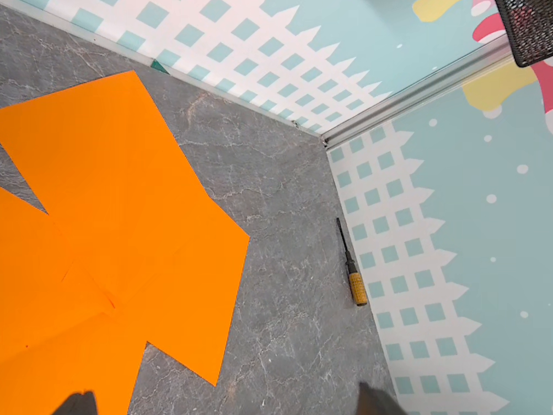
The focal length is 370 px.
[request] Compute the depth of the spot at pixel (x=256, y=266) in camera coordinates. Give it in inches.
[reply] about 19.9 inches
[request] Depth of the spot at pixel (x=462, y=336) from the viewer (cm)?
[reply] about 74.3 centimeters
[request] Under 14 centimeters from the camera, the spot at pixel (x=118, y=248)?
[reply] no
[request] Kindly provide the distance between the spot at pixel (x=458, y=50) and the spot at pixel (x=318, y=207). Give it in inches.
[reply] about 14.4 inches
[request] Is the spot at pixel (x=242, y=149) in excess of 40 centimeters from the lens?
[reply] yes
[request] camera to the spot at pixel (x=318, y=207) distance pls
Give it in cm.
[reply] about 71.4 centimeters
